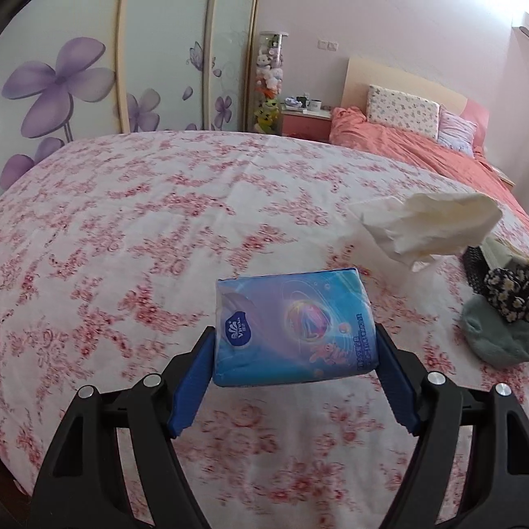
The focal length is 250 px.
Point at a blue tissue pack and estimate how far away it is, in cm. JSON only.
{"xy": [293, 327], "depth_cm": 10.6}
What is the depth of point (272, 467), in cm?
9.9
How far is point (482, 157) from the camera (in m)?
1.778
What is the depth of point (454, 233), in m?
0.155
